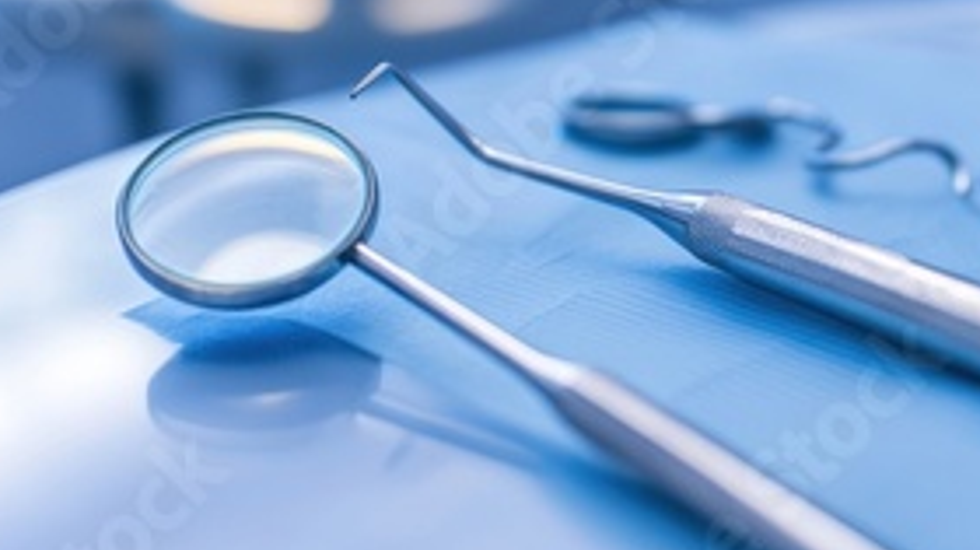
How long would a straight line from the dental mirror head seen at (246, 208) to the spot at pixel (894, 460) be, in mm?
around 61 millimeters
What's the z-distance of the dental mirror head seen at (246, 208) from the camera, in mm?
around 203 millimeters
How far away does the spot at pixel (750, 320) sit from the point where this was shot, in mm?
around 200 millimeters
Would you say the spot at pixel (862, 282) sits under 320 millimeters away from the camera? Reply YES or NO.
YES
